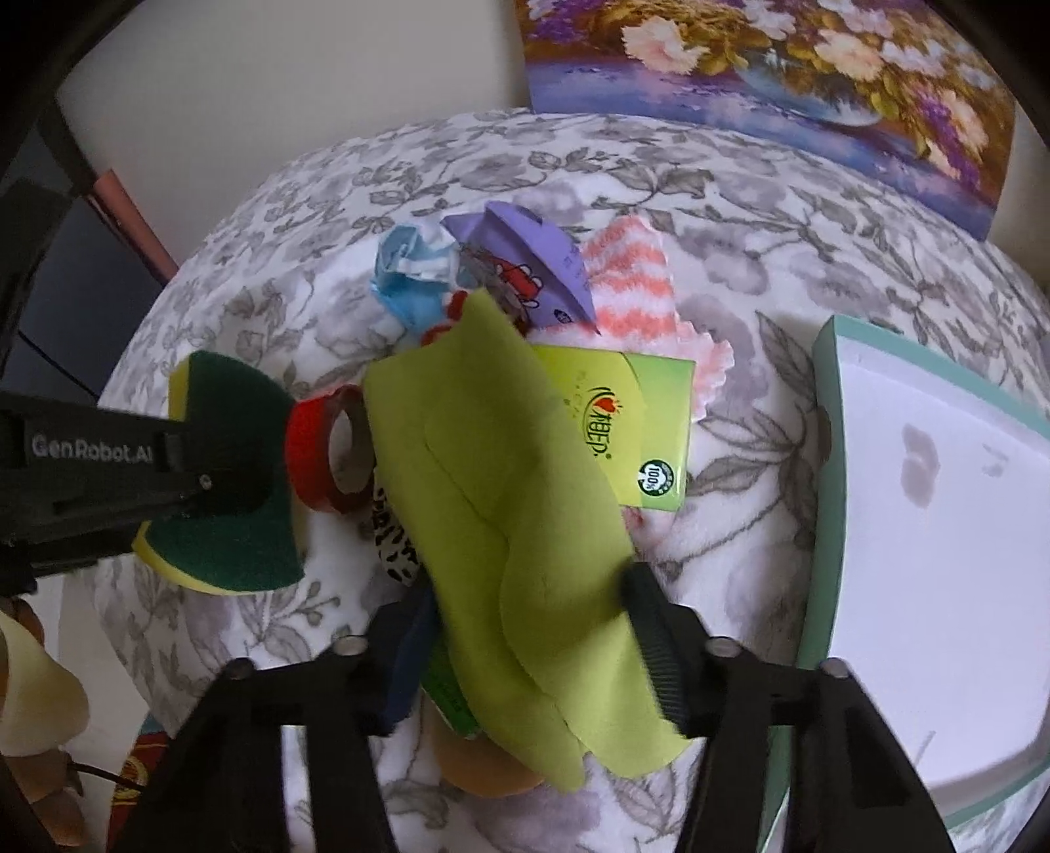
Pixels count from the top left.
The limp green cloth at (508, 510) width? 5cm.
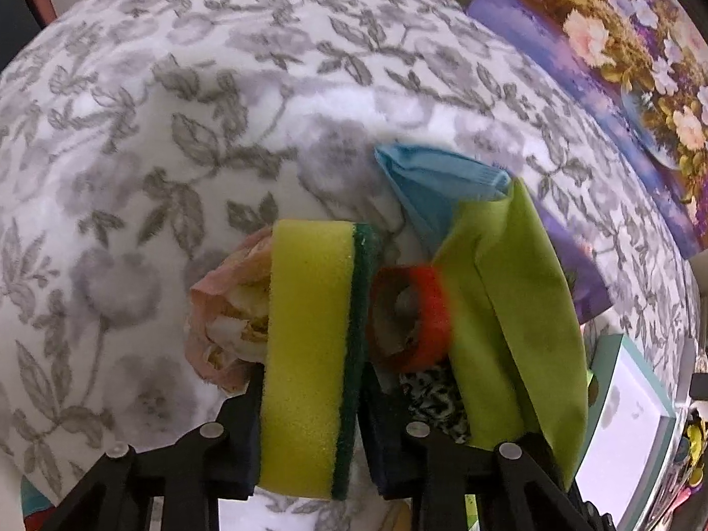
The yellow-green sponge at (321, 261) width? 3cm.
